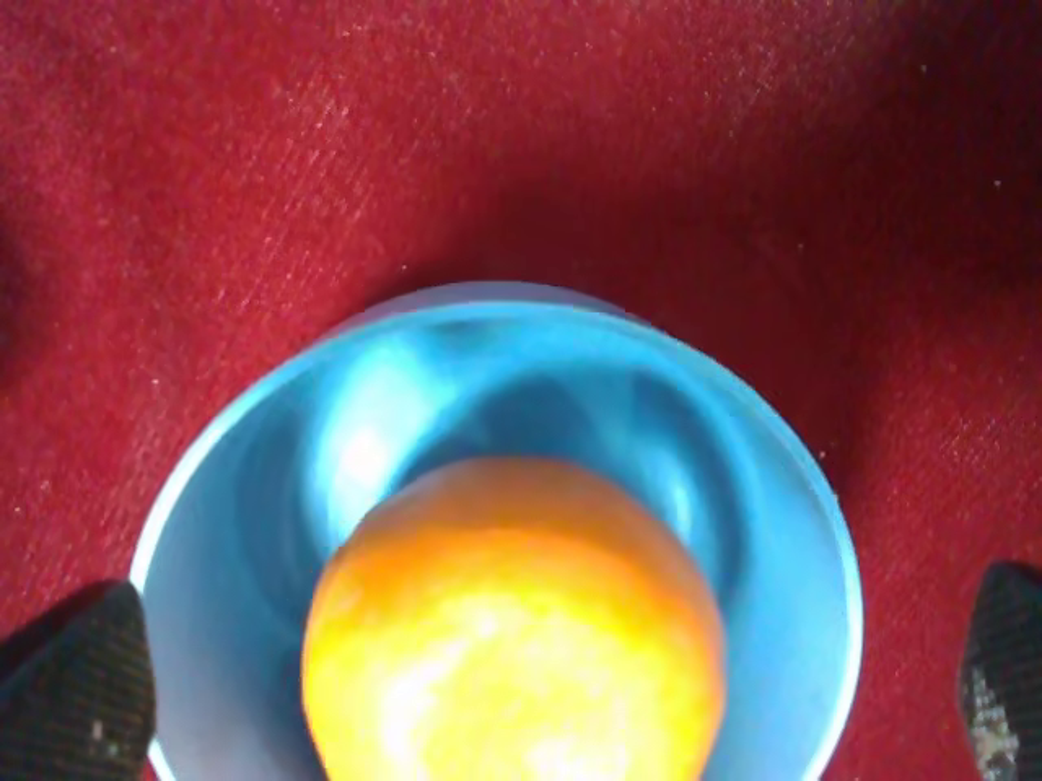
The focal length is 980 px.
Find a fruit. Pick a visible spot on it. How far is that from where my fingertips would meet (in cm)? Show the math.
Where the fingertips would meet: at (557, 636), depth ≈ 12.4 cm
Fruit: at (513, 628), depth ≈ 15.1 cm
Forward = object depth - fingertip depth = 15.1 - 12.4 = 2.7 cm
Right of the fingertips ≈ -0.6 cm
Down from the fingertips ≈ 0.5 cm
Total distance = √(forward² + right² + down²) = √(2.7² + (-0.6)² + 0.5²) = 2.8 cm
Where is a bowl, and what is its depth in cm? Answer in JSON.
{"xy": [782, 487], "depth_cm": 17.6}
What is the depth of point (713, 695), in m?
0.163
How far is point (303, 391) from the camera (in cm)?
18.6
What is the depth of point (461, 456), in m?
0.201
